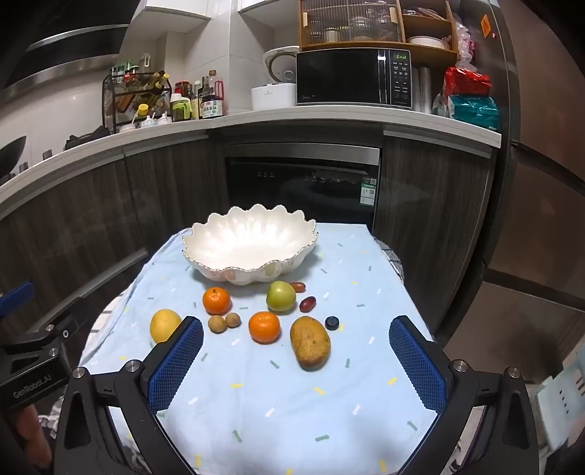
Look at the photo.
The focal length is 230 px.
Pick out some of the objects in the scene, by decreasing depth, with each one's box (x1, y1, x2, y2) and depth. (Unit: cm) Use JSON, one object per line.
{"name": "white rice cooker", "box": [252, 46, 299, 110], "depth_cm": 86.3}
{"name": "black microwave oven", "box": [296, 48, 412, 109], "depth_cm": 56.6}
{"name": "white scalloped bowl", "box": [182, 204, 317, 285], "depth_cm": 52.6}
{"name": "green apple", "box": [266, 281, 296, 312], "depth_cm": 33.4}
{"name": "small brown longan", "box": [225, 312, 241, 328], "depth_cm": 31.7}
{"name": "blueberry", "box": [325, 316, 339, 331], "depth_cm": 31.3}
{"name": "small brown longan", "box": [208, 315, 227, 334], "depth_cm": 30.3}
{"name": "brown potato", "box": [290, 316, 331, 370], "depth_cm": 26.2}
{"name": "yellow lemon", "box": [150, 309, 181, 343], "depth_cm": 25.8}

